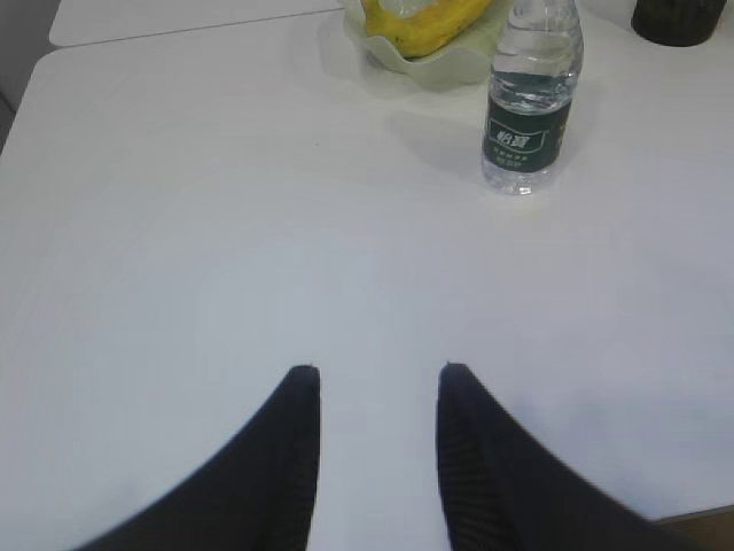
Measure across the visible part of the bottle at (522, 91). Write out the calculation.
Actual size ≈ 5.8 cm
Endpoints: (489, 83), (570, 104)
Apparent size = √((570 − 489)² + (104 − 83)²) = 84 px
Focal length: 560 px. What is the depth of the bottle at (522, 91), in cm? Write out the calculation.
Depth = focal length × actual size ÷ apparent size = 560 × 5.8 ÷ 84 = 38.7 cm
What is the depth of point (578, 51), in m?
0.371
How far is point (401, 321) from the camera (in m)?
0.388
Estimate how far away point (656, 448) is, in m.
0.326
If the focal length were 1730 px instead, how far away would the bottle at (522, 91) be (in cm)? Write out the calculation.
Depth = focal length × actual size ÷ apparent size = 1730 × 5.8 ÷ 84 = 119.5 cm
